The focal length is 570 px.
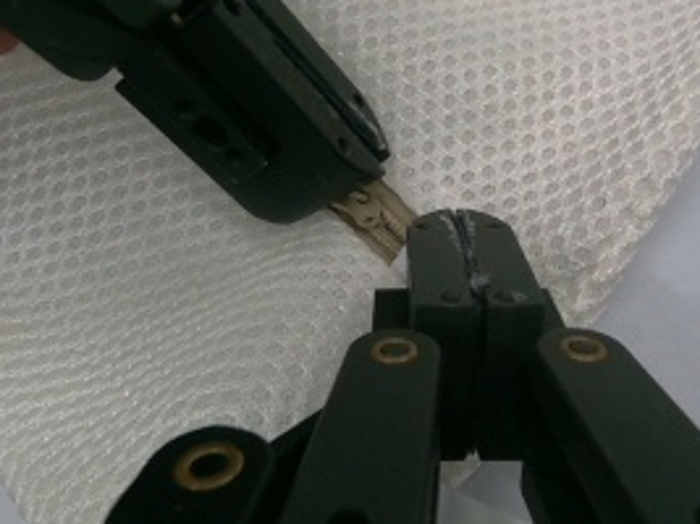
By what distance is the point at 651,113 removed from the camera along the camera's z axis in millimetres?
107

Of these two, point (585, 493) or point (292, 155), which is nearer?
point (585, 493)

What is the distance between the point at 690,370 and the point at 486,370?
2.03 inches

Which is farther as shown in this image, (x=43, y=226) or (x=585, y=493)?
(x=43, y=226)

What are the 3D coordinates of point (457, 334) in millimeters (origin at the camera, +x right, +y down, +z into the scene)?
(14, 9, 73)

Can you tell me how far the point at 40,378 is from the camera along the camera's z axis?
4.41 inches

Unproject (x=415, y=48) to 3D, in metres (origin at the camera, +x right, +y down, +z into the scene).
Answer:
(0.015, -0.047, 0.123)

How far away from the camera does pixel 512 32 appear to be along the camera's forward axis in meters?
0.120

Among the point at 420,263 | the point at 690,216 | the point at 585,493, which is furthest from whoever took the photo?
the point at 690,216

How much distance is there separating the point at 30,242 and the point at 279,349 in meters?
0.056

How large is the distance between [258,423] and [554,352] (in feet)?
0.175

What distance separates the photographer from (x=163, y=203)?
113 millimetres

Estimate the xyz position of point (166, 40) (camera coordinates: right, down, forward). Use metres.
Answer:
(-0.028, -0.035, 0.092)

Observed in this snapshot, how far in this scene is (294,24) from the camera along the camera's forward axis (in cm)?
11.5

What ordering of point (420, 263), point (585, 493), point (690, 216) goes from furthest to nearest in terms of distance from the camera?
point (690, 216)
point (420, 263)
point (585, 493)

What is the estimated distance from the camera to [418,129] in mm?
118

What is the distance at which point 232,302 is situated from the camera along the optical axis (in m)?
0.107

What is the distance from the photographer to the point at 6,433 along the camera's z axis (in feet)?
0.360

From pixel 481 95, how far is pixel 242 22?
0.163ft

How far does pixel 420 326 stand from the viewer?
0.243ft

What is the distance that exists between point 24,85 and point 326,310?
0.080 meters

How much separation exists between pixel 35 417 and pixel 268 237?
5.2 cm

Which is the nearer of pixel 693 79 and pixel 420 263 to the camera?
pixel 420 263
